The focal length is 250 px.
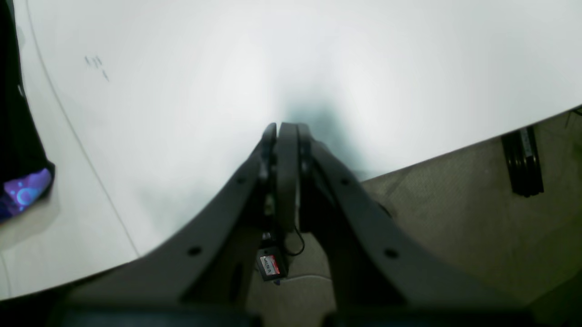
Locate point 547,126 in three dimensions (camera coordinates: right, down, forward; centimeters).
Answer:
(83.7, -12.2, 80.4)

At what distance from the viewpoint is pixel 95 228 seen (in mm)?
175

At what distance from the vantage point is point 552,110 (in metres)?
0.130

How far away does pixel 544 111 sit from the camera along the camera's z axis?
13.1cm

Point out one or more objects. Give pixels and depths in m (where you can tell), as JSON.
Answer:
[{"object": "T-shirt", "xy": [25, 193]}, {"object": "floor", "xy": [455, 218], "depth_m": 0.881}]

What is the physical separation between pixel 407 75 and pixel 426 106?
0.80 inches

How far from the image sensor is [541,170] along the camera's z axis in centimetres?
83.1

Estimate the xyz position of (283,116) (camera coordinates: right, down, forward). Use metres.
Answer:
(-0.005, -0.027, 0.145)

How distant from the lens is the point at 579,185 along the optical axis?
83.0 centimetres

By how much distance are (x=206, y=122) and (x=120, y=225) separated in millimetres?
98

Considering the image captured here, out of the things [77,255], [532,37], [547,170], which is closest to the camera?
[532,37]

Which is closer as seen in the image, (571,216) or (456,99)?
(456,99)

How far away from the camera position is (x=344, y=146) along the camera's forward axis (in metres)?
0.145

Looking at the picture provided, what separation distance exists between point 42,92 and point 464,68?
25.1 centimetres

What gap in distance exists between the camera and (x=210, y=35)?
0.139 meters

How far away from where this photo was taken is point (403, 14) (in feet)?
0.421

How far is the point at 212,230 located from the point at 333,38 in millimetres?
117
